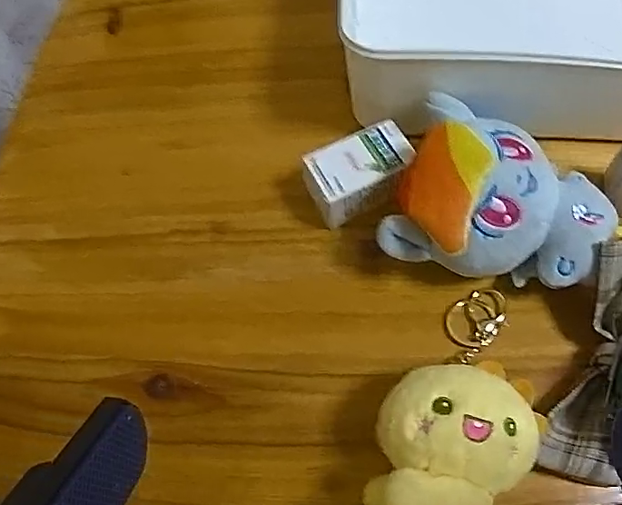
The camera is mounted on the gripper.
Query: In terms of distance to the camera, which is greater: the blue pony plush near [489, 200] or the wooden table near [192, 228]?
Result: The wooden table is more distant.
Query: Give the depth of the empty white bin near [551, 92] relative to the camera.
Result: Looks like 30.5 cm.
Query: How far is the wooden table near [192, 228] away from the empty white bin near [551, 92]?
Result: About 23.8 cm.
Query: Find the depth of pixel [563, 166].
Result: Its depth is about 34.5 cm.
Query: how far is it the blue pony plush near [489, 200] to pixel [600, 223]
Result: Approximately 6.8 cm.
